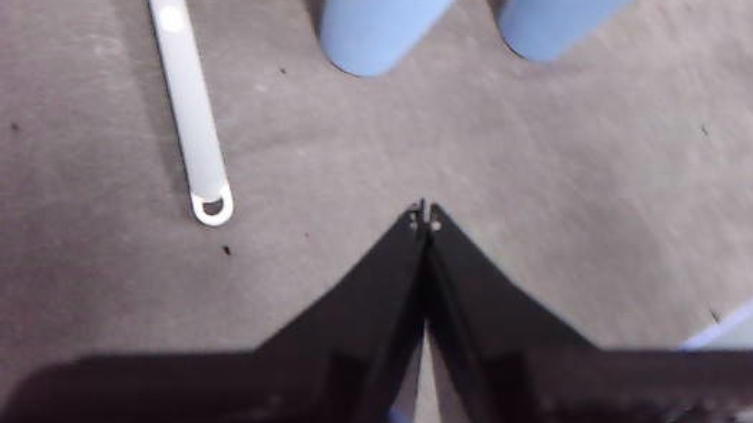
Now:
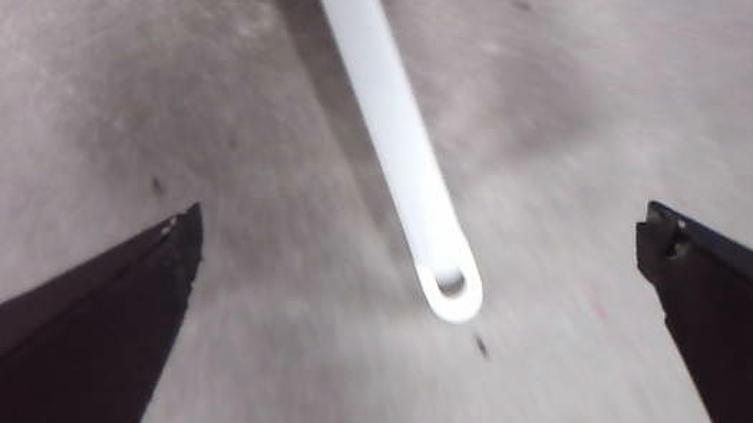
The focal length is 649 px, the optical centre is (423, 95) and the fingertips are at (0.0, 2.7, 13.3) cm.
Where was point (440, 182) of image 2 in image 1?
[217, 146]
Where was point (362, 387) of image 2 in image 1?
[138, 264]
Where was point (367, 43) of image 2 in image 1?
[184, 63]
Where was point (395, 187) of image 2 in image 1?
[185, 144]
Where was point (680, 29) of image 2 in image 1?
[372, 96]
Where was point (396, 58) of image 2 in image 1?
[201, 76]
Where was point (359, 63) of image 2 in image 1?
[175, 72]
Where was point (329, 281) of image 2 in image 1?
[126, 198]
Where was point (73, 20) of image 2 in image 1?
out of view
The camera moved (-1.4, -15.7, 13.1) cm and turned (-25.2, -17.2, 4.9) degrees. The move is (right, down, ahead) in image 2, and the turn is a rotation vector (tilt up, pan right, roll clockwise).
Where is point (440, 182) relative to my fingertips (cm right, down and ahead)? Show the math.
Match in image 1: (217, 146)
Lens distortion: small
Without the rotation = (217, 146) rotated by (25.2, 17.2, -4.9) degrees = (408, -138)
Parallax in y = -138 − 182 = -320 px
Pixels from centre = -138 − 95 = -233 px
Depth = (focal length × move down − pixels from centre × move ahead) ÷ parallax = (649 × (-15.7) − (-233) × 13.1) ÷ (-320) = (-10189.3 − (-3052.3)) ÷ (-320) = -7137 ÷ (-320) = 22.3 cm
Right of the camera = (x − centre x) × depth ÷ focal length = (440 − 423) × 22.3 ÷ 649 = 0.6 cm
Down from the camera = (y − centre y) × depth ÷ focal length = (182 − 95) × 22.3 ÷ 649 = 3.0 cm
From the fingertips = (right, down, depth) − fingertips = (0.6, 3.0, 22.3) − (0.0, 2.7, 13.3) = (0.6, 0.3, 9.0) cm
If I closed now, would that point be between the fingertips? no
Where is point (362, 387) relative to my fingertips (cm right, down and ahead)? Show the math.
Match in image 1: (138, 264)
Lens distortion: small
Without the rotation = (138, 264) rotated by (25.2, 17.2, -4.9) degrees = (357, -16)
Parallax in y = -16 − 387 = -403 px
Pixels from centre = -16 − 95 = -111 px
Depth = (focal length × move down − pixels from centre × move ahead) ÷ parallax = (649 × (-15.7) − (-111) × 13.1) ÷ (-403) = (-10189.3 − (-1454.1)) ÷ (-403) = -8735.2 ÷ (-403) = 21.7 cm
Right of the camera = (x − centre x) × depth ÷ focal length = (362 − 423) × 21.7 ÷ 649 = -2.0 cm
Down from the camera = (y − centre y) × depth ÷ focal length = (387 − 95) × 21.7 ÷ 649 = 9.8 cm
From the fingertips = (right, down, depth) − fingertips = (-2.0, 9.8, 21.7) − (0.0, 2.7, 13.3) = (-2.0, 7.1, 8.4) cm
If I closed now, would that point be between the fingertips? no
